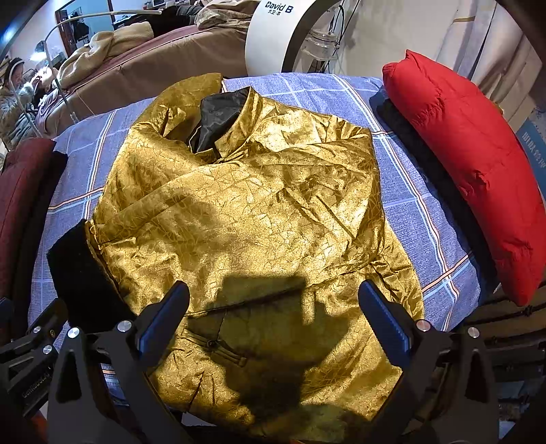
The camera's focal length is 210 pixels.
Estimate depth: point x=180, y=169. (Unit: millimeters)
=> Maybe 250 mm.
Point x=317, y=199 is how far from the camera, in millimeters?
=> Around 273 mm.
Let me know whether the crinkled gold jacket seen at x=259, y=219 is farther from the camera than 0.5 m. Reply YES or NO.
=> NO
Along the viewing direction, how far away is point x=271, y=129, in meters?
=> I'd estimate 0.310 m.
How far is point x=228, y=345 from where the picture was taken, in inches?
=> That's 8.5 in.
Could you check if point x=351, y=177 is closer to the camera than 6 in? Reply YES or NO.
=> NO
